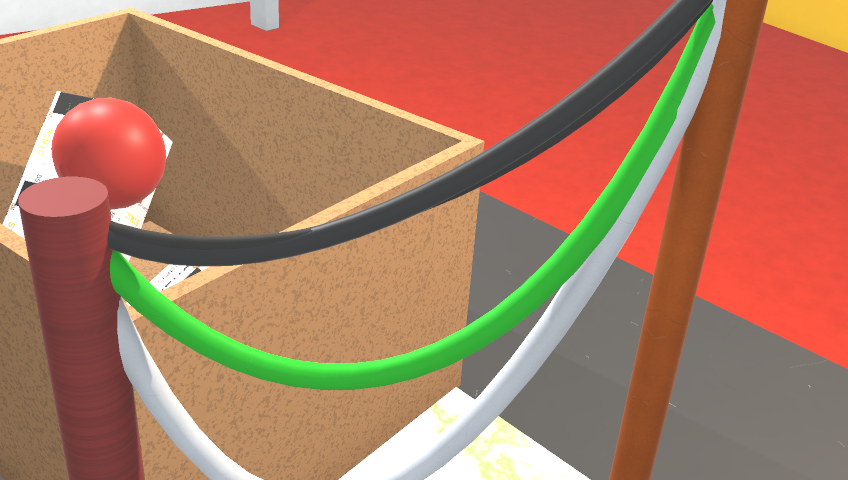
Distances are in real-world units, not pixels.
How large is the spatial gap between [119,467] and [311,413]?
0.885 feet

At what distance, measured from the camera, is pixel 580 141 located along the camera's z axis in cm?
314.3

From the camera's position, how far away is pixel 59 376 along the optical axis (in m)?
0.332

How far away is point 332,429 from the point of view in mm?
650

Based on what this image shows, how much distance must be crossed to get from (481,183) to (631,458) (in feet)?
0.458

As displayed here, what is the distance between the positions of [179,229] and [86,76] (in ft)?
0.572

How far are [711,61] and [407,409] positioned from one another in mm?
477

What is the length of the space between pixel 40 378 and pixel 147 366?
249 mm

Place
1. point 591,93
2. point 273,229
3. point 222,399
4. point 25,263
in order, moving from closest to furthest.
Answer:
point 591,93 < point 25,263 < point 222,399 < point 273,229

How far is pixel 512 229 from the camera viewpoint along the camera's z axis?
39.67 inches

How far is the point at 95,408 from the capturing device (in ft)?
1.112

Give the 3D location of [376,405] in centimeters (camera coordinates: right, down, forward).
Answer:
(-3.4, 11.9, 68.6)

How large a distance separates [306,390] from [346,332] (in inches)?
1.77

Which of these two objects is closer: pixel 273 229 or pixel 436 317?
pixel 436 317

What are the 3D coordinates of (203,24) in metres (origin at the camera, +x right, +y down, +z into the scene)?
(-0.907, -0.886, 3.923)

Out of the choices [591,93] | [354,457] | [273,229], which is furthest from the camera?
[273,229]

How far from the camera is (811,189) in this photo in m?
2.937

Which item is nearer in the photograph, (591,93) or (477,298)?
(591,93)

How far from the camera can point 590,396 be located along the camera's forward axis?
0.780 m

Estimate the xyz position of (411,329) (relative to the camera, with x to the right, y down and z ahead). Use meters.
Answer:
(-0.009, 0.064, 0.686)

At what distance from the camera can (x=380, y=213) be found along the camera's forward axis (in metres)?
0.319

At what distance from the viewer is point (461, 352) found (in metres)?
0.349
